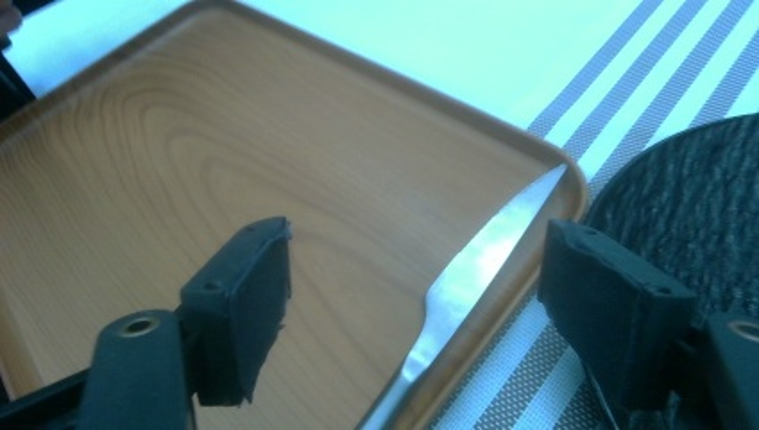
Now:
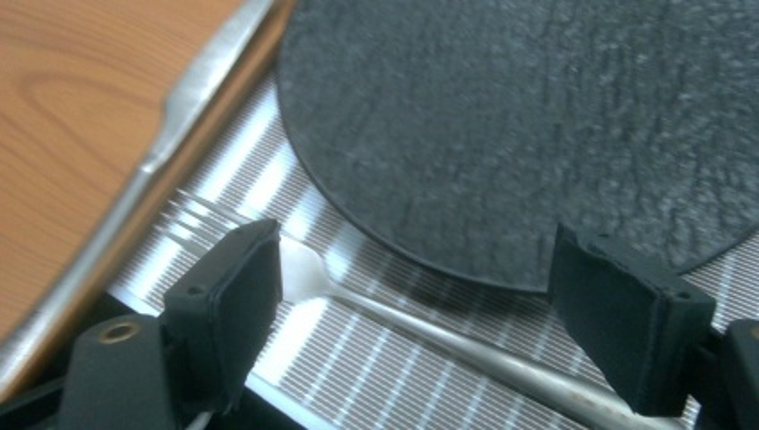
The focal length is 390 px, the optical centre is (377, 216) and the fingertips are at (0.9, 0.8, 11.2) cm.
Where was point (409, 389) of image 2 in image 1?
out of view
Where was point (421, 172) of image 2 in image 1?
out of view
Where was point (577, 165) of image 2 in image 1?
out of view
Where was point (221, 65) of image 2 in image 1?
[489, 267]
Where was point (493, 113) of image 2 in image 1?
out of view
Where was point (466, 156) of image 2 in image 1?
out of view
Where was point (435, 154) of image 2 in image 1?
out of view
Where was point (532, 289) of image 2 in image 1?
out of view
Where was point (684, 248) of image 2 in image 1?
out of view
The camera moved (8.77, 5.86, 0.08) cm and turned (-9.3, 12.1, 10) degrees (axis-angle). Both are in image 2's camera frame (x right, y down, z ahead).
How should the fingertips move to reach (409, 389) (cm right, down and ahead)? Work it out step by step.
Same point in image 1: out of view, so can't triangulate
Estimated depth: about 13.8 cm
Right of the camera = (x - centre x) * depth / focal length = (409 - 377) * 13.8 / 390 = 1.1 cm
Down from the camera = (y - centre y) * depth / focal length = (389 - 216) * 13.8 / 390 = 6.1 cm
Offset = (right, down, depth) - fingertips = (1.1, 6.1, 13.8) - (0.9, 0.8, 11.2) = (0.2, 5.3, 2.6) cm
Would closing now pinch that exact spot? no
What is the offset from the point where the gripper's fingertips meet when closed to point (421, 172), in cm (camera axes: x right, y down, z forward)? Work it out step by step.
Same point in image 1: out of view, so can't triangulate
Estimated depth: about 15.2 cm
Right of the camera = (x - centre x) * depth / focal length = (421 - 377) * 15.2 / 390 = 1.7 cm
Down from the camera = (y - centre y) * depth / focal length = (172 - 216) * 15.2 / 390 = -1.7 cm
Offset = (right, down, depth) - fingertips = (1.7, -1.7, 15.2) - (0.9, 0.8, 11.2) = (0.8, -2.5, 4.0) cm
Would closing now pinch that exact spot? no
